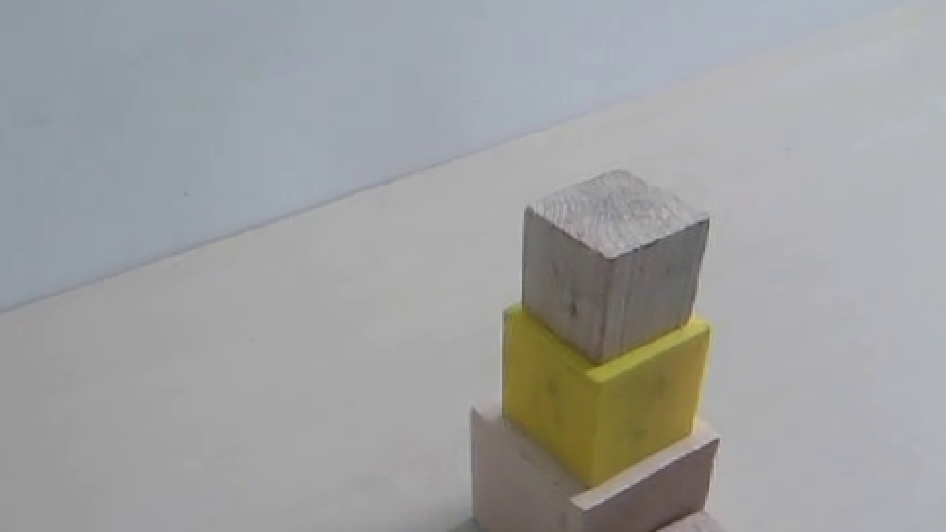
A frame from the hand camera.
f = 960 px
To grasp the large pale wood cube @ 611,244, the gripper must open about 62 millimetres.
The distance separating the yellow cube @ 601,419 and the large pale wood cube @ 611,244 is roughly 68 millimetres.
